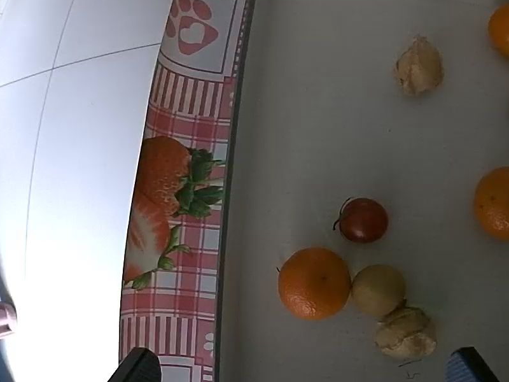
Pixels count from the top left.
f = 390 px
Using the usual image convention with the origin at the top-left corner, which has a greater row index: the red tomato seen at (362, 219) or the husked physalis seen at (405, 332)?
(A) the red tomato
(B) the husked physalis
B
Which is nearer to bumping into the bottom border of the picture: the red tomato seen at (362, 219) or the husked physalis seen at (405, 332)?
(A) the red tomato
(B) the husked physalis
B
